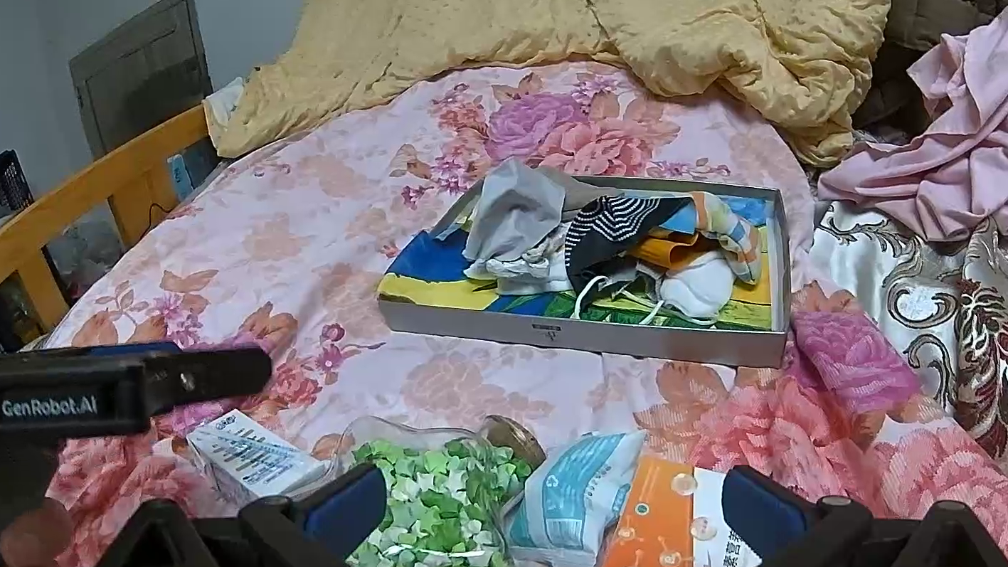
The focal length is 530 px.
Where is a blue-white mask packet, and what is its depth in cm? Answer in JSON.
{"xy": [576, 499], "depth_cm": 27.0}
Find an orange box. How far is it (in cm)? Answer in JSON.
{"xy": [661, 552], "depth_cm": 24.3}
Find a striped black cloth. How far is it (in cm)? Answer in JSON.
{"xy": [612, 228], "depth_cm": 44.9}
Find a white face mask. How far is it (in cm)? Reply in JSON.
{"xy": [697, 282], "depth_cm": 44.1}
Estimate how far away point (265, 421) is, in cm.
37.9
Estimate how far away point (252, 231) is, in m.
0.517
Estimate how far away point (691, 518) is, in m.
0.257
